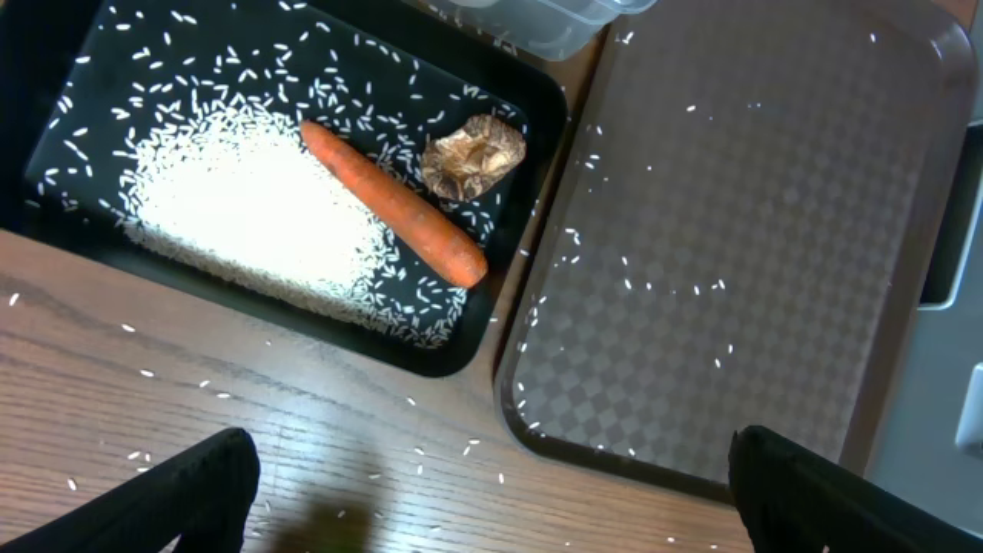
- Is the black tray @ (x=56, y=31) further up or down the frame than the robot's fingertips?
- up
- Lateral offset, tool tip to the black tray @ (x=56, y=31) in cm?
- 22.7 cm to the left
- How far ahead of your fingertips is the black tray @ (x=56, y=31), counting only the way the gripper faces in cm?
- approx. 21.5 cm
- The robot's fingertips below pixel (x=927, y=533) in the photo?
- no
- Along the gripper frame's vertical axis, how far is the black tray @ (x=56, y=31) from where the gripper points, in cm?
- 7.4 cm up
